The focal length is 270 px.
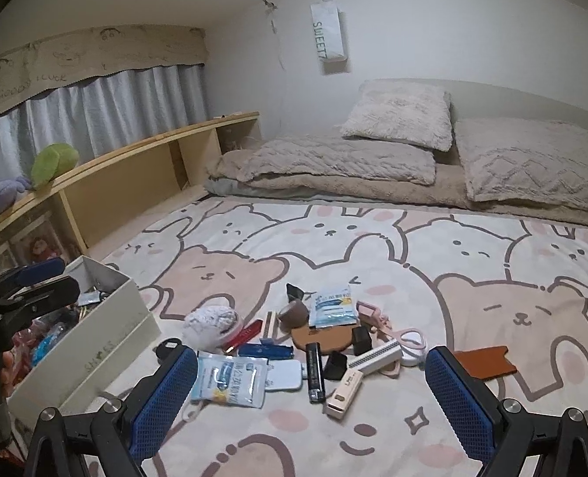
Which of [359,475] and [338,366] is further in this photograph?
[338,366]

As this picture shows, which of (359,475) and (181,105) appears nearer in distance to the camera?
(359,475)

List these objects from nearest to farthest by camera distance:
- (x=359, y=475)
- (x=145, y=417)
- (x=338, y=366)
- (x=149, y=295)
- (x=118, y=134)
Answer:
(x=145, y=417) < (x=359, y=475) < (x=338, y=366) < (x=149, y=295) < (x=118, y=134)

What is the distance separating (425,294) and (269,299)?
27.1 cm

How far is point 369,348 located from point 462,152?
0.809 meters

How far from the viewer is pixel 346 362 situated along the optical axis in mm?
292

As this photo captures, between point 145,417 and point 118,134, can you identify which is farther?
point 118,134

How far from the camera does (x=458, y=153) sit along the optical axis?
2.632 ft

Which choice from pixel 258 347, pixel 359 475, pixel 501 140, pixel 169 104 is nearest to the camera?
pixel 359 475

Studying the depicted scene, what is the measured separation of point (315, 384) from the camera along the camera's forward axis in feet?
0.911

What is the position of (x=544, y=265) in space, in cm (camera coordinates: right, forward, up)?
(51.0, 37.2, -3.6)

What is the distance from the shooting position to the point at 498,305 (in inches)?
12.98

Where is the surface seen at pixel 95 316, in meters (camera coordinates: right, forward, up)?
(-0.292, 0.303, -0.102)

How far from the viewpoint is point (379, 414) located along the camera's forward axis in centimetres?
23.4

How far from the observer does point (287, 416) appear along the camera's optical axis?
25.4 centimetres

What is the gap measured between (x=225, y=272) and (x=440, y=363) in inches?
21.19

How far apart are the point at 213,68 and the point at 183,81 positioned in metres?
0.206

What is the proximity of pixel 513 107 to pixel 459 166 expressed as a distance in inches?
18.47

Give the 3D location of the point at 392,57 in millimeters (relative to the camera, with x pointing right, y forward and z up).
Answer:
(398, 917, 800)

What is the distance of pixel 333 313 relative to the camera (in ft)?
1.246

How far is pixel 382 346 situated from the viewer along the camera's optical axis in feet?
0.944

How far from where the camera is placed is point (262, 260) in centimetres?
59.8

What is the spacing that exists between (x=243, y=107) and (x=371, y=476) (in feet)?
5.092
